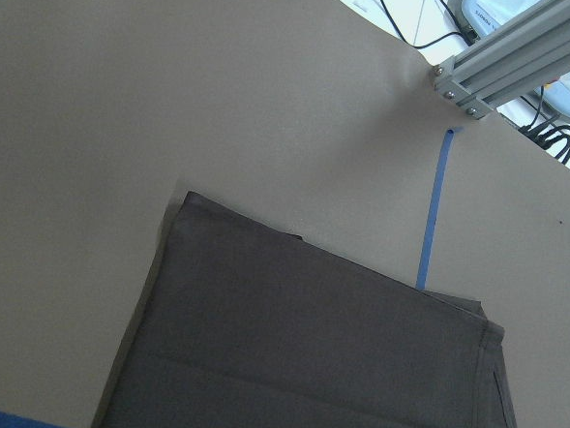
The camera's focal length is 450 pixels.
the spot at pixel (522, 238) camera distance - 18.7 in.
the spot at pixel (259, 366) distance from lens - 12.2 in.
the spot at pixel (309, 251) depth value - 13.8 in.
